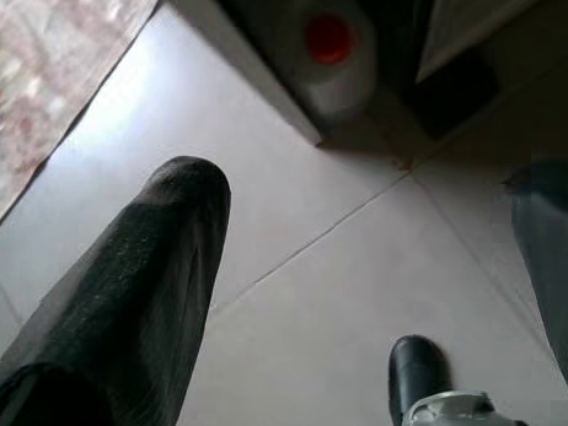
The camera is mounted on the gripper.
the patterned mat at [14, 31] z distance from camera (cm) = 76.0
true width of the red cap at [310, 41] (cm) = 4.4
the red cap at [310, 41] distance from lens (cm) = 43.8
